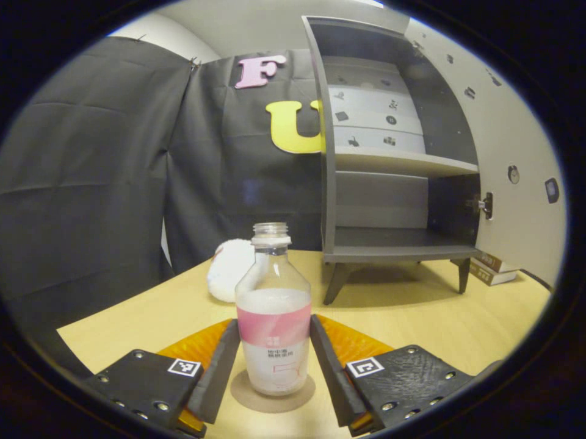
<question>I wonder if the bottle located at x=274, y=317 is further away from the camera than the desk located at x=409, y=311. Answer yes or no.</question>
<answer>no</answer>
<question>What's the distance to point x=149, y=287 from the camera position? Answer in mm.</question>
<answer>~711 mm</answer>
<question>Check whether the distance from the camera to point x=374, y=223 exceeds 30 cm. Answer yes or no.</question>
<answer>yes</answer>
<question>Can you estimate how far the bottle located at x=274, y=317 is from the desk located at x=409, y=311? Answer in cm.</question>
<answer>~38.1 cm</answer>
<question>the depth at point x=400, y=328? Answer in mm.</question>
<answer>~273 mm</answer>
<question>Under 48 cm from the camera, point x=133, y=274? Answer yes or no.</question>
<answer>no</answer>
